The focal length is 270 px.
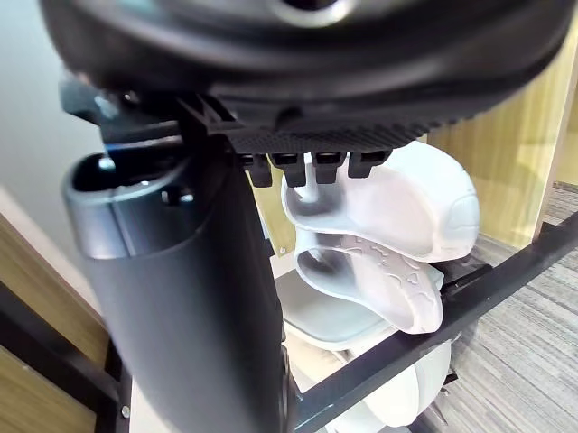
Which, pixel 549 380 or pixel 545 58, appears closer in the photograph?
pixel 545 58

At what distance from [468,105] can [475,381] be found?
1310 millimetres

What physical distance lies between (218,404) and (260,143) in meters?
0.067

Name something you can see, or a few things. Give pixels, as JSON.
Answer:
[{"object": "slipper", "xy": [379, 239]}]

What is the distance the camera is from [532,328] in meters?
0.695

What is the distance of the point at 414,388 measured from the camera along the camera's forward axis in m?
0.675

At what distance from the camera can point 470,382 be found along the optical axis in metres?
1.045

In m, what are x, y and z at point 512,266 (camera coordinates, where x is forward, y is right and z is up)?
(0.293, 0.235, -0.049)

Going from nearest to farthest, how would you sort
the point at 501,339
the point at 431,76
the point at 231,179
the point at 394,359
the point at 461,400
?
the point at 431,76 → the point at 231,179 → the point at 394,359 → the point at 501,339 → the point at 461,400

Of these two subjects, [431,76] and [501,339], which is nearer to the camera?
[431,76]

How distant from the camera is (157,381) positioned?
63mm

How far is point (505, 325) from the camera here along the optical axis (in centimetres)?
77.1

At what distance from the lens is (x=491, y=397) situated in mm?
961

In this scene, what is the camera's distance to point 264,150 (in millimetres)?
76

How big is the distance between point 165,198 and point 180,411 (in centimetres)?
5.6

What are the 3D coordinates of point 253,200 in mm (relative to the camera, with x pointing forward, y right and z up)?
(78, -12, 6)

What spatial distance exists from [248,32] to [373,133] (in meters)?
0.035

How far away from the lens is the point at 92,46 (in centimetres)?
4.1
